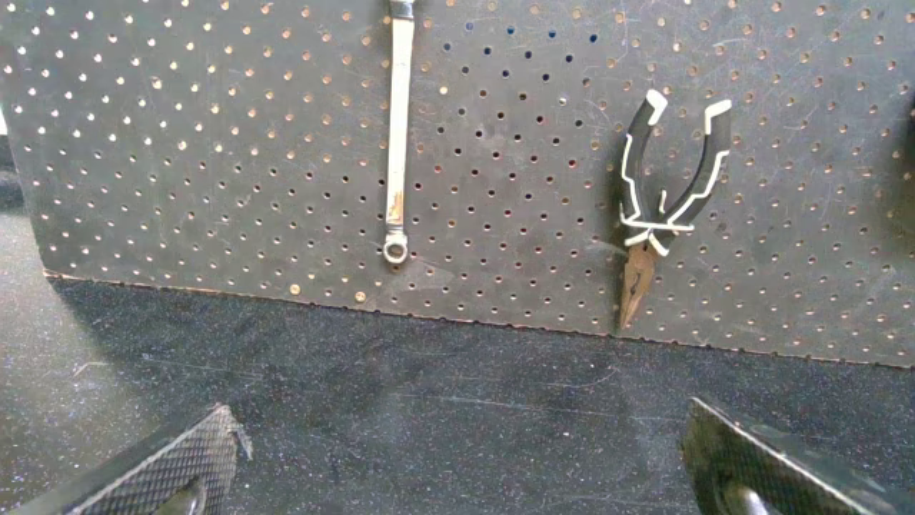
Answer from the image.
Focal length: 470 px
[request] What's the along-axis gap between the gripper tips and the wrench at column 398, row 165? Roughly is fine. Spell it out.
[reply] Twenty-four centimetres
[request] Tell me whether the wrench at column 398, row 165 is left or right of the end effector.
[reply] Left
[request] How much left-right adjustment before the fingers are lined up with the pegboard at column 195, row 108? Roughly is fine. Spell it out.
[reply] Nineteen centimetres to the left
